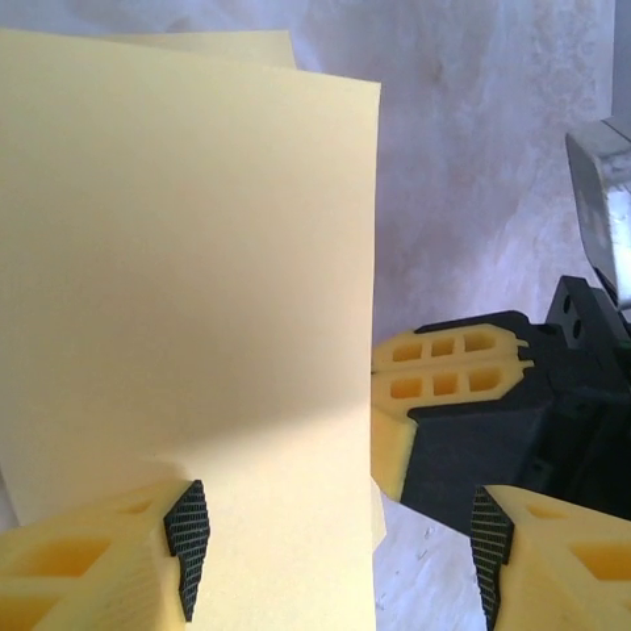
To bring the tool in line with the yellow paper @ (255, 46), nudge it left.
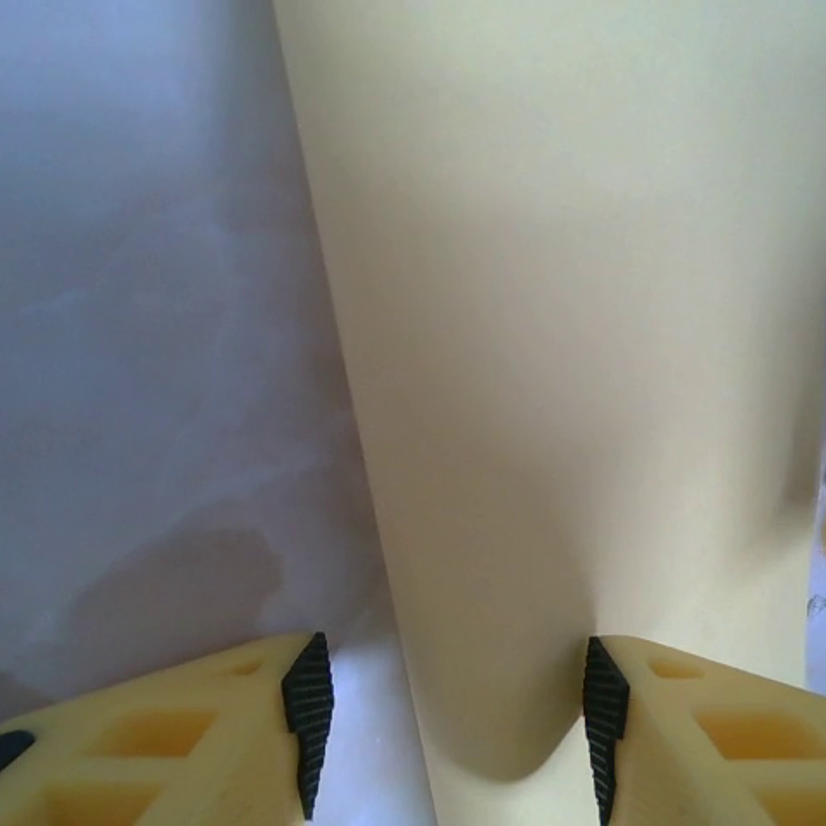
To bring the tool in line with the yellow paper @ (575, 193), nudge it right.
